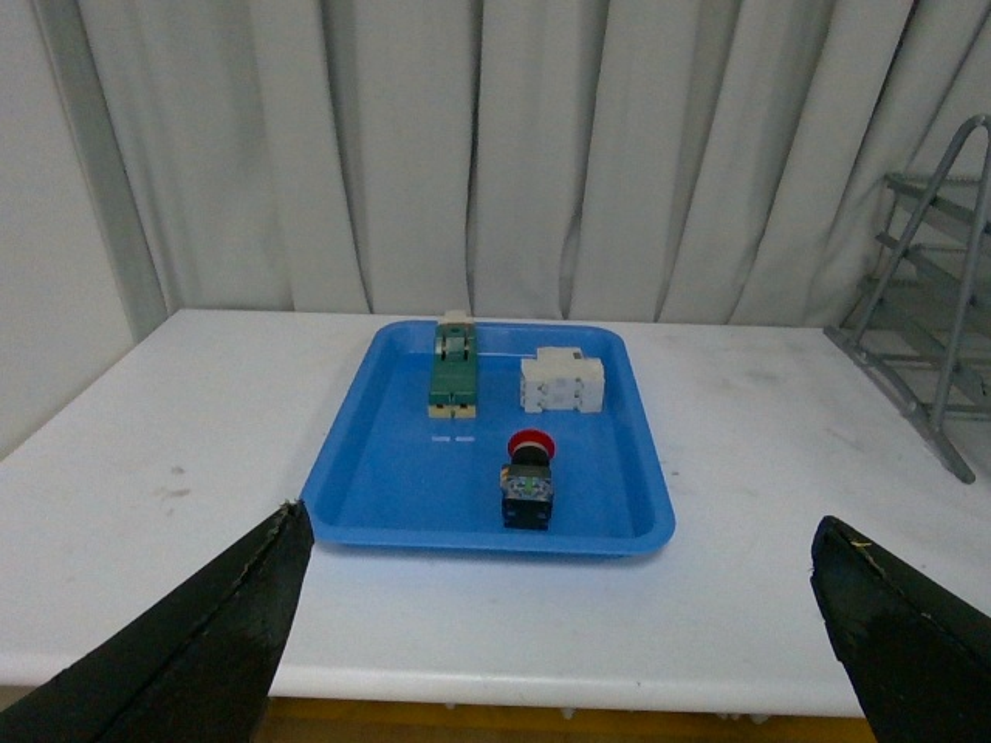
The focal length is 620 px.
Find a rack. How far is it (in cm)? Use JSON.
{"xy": [948, 380], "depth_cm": 52.5}
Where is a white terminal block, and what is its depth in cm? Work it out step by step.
Position in the image: (559, 380)
Edges: (521, 380), (604, 380)
Apparent span = 604 - 521 = 83 px
Actual span ≈ 7.8 cm
Distance from the camera = focal length · actual span / apparent span = 620 · 7.8 / 83 = 58.3 cm
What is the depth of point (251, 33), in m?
0.567
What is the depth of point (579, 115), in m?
0.599
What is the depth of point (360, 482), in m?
0.498
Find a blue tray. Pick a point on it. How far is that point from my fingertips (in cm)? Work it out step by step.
Where the fingertips would meet: at (549, 510), depth ≈ 10.2 cm
Blue tray: at (400, 479), depth ≈ 50.4 cm
Ahead = object depth - fingertip depth = 50.4 - 10.2 = 40.2 cm
Right of the fingertips ≈ -8.6 cm
Down from the fingertips ≈ 5.9 cm
Straight-line distance = √(ahead² + right² + down²) = √(40.2² + (-8.6)² + 5.9²) = 41.5 cm
